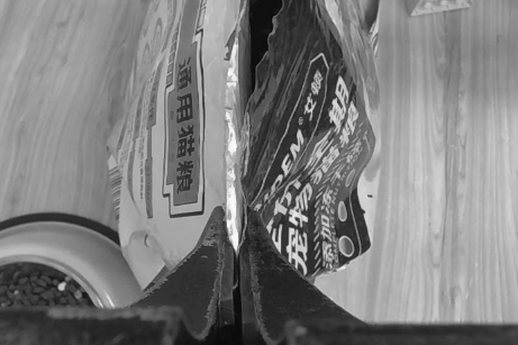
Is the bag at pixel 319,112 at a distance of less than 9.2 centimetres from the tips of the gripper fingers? yes
